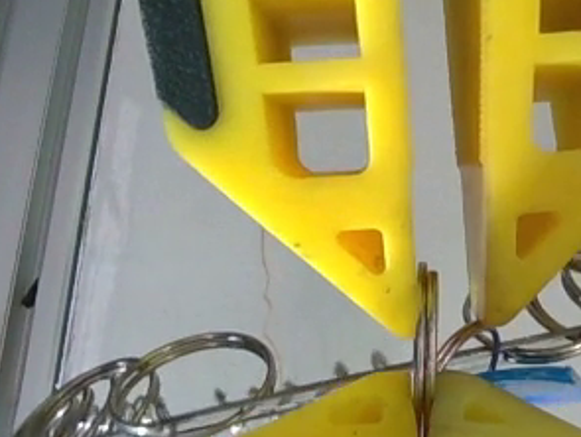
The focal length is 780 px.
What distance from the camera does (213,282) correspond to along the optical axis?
0.972 feet

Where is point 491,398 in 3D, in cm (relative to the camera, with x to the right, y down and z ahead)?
(2.2, 1.9, 8.3)

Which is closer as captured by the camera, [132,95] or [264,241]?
[264,241]

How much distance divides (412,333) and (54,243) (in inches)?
9.36

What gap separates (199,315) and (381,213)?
21.4 cm

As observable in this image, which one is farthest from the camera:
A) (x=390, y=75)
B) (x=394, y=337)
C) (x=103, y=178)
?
(x=103, y=178)

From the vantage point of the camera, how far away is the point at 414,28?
318 mm

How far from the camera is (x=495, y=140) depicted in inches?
3.27

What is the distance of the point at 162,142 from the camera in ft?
1.027

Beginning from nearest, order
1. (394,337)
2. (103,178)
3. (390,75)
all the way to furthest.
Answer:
(390,75) → (394,337) → (103,178)

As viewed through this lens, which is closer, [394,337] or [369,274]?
[369,274]

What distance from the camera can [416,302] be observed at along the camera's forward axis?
0.090m

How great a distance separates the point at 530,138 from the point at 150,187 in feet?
0.785

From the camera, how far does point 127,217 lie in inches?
12.05

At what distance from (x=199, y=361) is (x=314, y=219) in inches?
8.29

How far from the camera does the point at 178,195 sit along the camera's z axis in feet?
1.006

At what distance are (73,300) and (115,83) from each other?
0.087 m

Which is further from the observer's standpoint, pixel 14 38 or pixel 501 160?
pixel 14 38

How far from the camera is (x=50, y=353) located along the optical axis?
0.295 meters

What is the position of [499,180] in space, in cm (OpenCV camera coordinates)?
(2.3, -0.4, 8.5)

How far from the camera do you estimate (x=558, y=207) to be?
0.085 meters

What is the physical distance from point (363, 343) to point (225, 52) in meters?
0.216

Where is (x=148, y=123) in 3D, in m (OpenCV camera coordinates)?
(-0.055, -0.038, 0.316)
